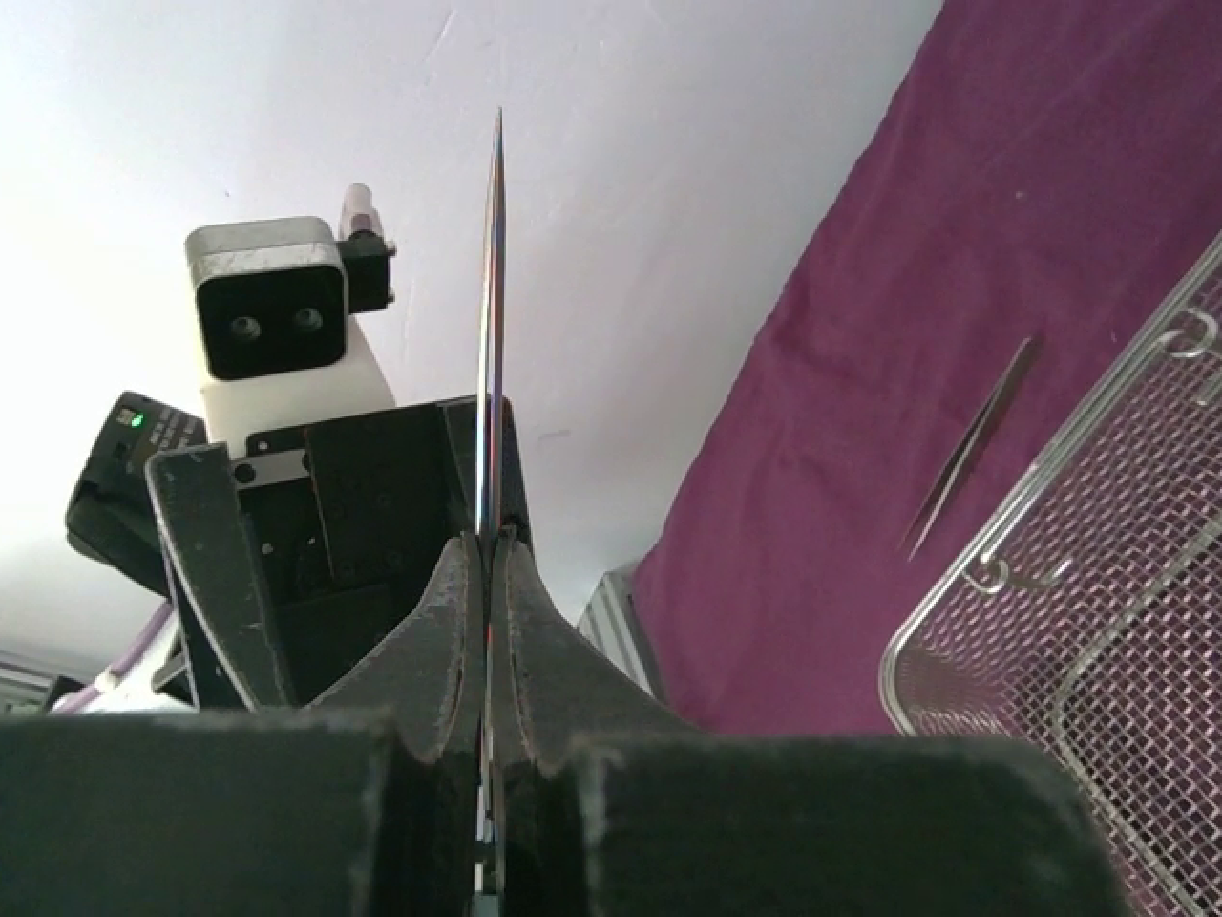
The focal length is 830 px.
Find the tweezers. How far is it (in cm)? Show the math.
Location: (988, 419)
Opposite edges: (911, 541), (1036, 340)
Apparent size = sqrt((1036 - 911)^2 + (541 - 340)^2) = 237 px
Physical size ≈ 12.4 cm
Distance from the camera = focal length * physical size / apparent size = 830 * 12.4 / 237 = 43.4 cm
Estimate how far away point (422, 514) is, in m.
0.243
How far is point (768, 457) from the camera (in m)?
0.624
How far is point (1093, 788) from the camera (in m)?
0.330
